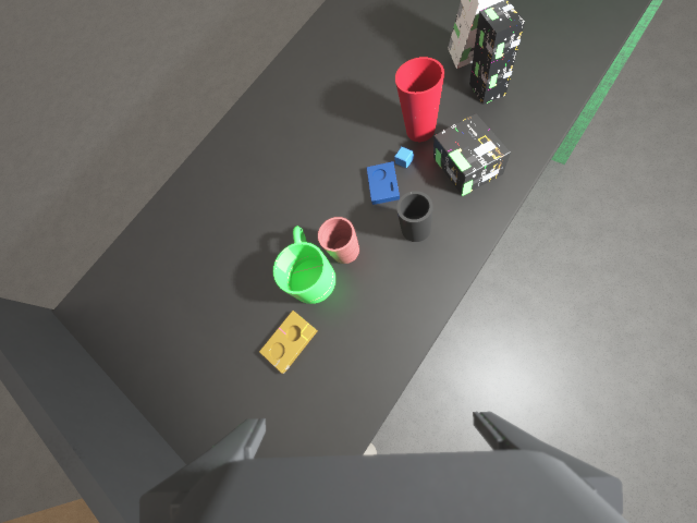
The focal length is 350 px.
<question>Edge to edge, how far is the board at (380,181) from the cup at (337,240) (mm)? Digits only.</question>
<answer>66</answer>
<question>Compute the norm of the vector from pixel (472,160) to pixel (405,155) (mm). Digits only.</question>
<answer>111</answer>
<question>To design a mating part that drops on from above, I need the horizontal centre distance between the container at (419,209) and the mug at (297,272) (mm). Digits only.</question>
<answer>180</answer>
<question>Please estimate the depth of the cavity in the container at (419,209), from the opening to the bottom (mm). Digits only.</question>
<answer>62</answer>
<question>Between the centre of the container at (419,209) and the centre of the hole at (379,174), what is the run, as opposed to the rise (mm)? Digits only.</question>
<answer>112</answer>
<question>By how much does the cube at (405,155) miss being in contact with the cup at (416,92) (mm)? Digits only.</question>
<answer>30</answer>
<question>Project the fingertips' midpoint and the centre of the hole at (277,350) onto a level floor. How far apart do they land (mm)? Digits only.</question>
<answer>197</answer>
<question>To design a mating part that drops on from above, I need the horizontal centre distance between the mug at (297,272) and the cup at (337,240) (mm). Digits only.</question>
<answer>70</answer>
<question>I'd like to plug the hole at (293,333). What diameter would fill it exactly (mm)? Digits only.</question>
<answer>24</answer>
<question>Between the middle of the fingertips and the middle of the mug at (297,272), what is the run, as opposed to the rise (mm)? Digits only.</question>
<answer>224</answer>
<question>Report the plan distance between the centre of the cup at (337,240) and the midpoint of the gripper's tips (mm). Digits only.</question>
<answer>239</answer>
